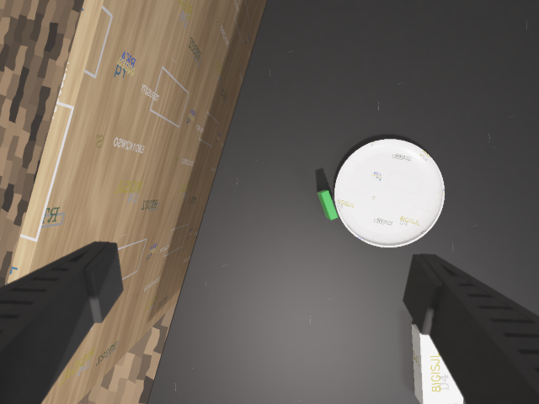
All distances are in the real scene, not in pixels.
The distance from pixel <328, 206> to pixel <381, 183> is 9.7 cm.
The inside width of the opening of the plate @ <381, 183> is 14.3 cm.
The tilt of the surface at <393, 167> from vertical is 90 degrees.
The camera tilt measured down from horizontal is 87 degrees.
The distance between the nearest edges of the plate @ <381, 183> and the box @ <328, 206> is 0.6 cm.
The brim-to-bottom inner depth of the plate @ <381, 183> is 1.0 cm.
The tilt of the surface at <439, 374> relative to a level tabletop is 0 degrees.
